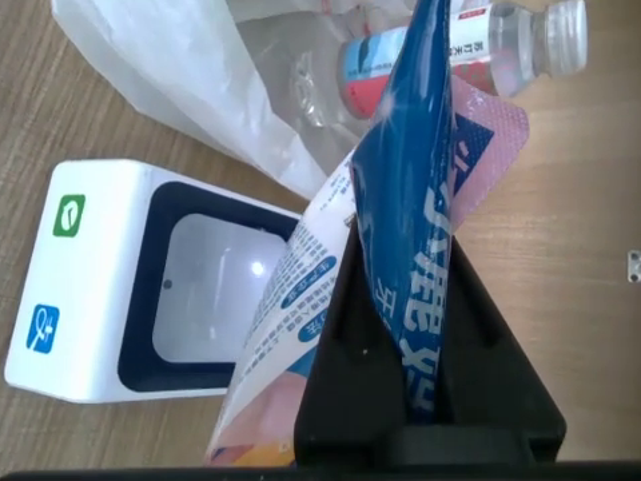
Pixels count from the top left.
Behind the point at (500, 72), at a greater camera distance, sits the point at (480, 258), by 0.139 m.
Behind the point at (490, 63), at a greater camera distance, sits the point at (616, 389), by 0.054 m.
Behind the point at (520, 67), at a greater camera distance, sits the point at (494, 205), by 0.133 m.
